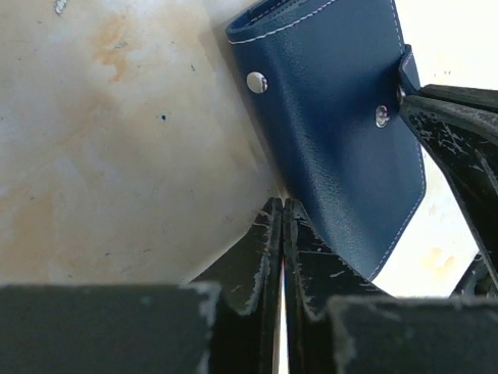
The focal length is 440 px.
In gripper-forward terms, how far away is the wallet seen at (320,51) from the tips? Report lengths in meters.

Around 0.031 metres forward.

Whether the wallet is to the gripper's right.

yep

